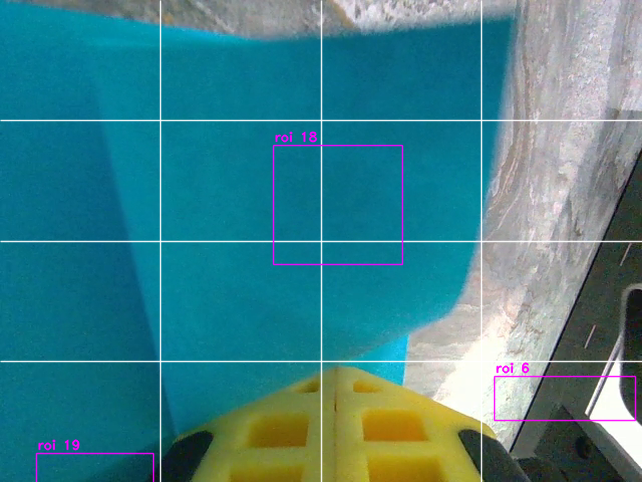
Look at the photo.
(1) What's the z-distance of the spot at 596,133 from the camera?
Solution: About 8.3 in
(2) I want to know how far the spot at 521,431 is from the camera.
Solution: About 14.6 in
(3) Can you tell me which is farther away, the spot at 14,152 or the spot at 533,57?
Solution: The spot at 533,57
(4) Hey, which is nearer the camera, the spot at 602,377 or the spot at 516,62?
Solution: The spot at 516,62
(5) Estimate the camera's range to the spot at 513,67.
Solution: About 4.4 in
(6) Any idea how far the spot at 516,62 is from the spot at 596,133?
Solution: About 5.4 in
